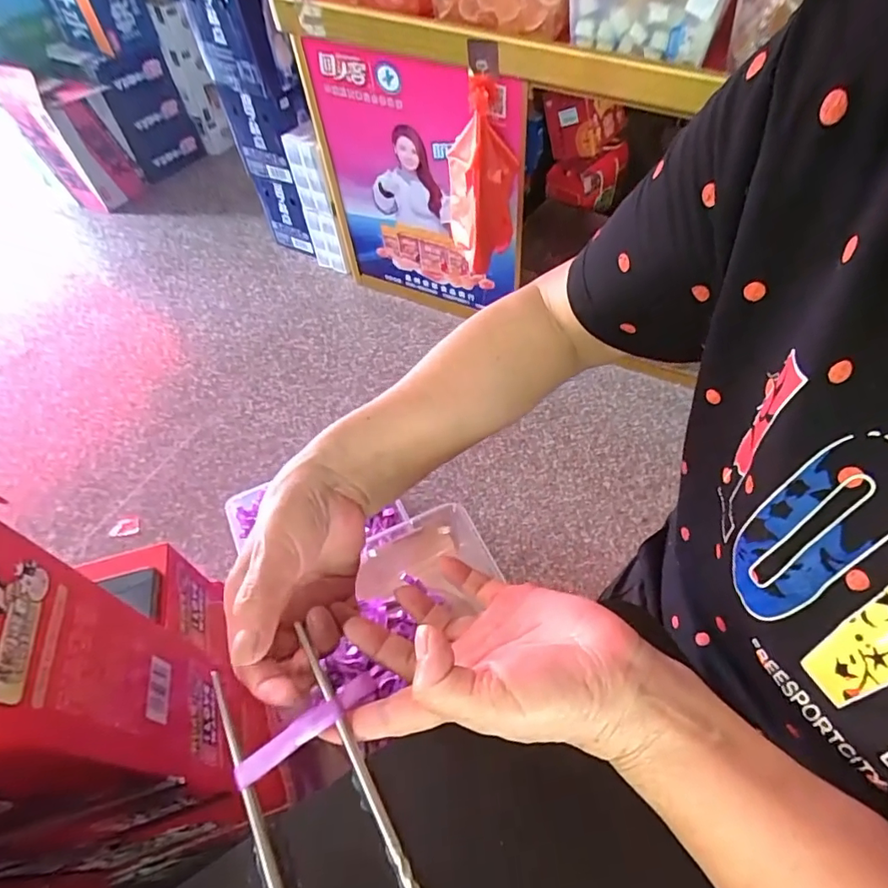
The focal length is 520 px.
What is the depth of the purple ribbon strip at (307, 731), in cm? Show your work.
Edges: (235, 780), (375, 679)
Actual size ≈ 8.5 cm
Apparent size = sqrt((375 - 235)^2 + (780 - 679)^2) = 173 px
Depth = focal length * actual size / apparent size = 520 * 8.5 / 173 = 25.5 cm
